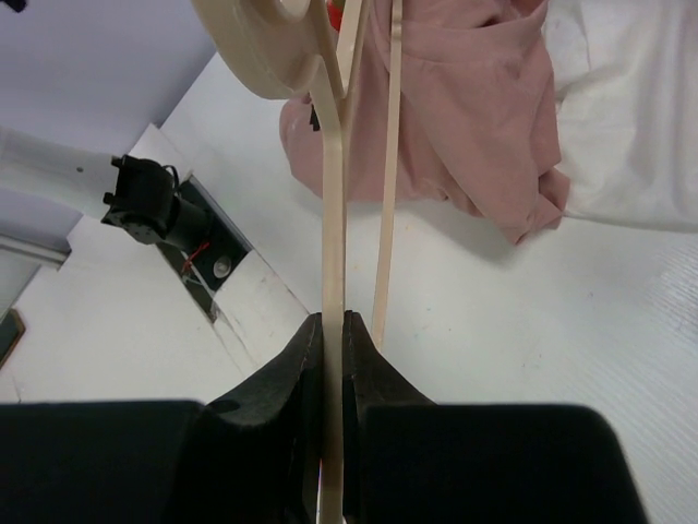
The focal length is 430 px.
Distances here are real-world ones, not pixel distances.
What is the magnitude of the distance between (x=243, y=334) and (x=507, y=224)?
337 millimetres

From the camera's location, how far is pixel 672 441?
0.304m

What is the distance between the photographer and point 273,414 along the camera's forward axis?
0.064 metres

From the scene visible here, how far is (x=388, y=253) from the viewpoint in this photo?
0.450m

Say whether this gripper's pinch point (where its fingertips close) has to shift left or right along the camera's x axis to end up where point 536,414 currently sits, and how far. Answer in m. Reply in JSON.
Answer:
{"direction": "right", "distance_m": 0.019}

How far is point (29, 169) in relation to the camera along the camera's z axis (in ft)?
1.394

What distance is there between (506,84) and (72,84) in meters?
0.658

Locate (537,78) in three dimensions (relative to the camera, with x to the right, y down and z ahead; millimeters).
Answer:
(136, -137, 313)

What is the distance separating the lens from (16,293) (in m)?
0.821

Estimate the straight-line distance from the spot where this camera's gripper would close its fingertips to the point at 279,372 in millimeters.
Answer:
59

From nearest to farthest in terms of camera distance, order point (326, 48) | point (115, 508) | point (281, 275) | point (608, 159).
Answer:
point (115, 508)
point (326, 48)
point (608, 159)
point (281, 275)

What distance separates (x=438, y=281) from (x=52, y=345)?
694 mm

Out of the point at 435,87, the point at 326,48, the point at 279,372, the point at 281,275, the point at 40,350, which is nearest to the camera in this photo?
the point at 279,372

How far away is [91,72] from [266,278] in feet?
1.477

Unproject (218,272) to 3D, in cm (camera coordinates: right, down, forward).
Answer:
(-17.6, 1.0, 57.3)

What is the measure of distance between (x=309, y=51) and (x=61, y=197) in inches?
17.92

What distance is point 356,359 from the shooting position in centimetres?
9.7

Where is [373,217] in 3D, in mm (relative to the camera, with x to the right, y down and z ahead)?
(25, -53, 481)

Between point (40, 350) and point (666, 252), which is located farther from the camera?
point (40, 350)

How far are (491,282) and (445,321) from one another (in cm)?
5.6

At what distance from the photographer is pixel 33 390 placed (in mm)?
735

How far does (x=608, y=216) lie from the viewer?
0.355 metres

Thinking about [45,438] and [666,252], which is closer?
[45,438]

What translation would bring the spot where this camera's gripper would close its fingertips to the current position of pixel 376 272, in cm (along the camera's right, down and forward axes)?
(3.2, -1.2, 30.4)

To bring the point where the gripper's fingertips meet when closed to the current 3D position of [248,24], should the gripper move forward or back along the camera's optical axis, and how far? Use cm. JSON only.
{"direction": "back", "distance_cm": 7.2}

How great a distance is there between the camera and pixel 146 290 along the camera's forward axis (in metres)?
0.653

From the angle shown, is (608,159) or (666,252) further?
(608,159)
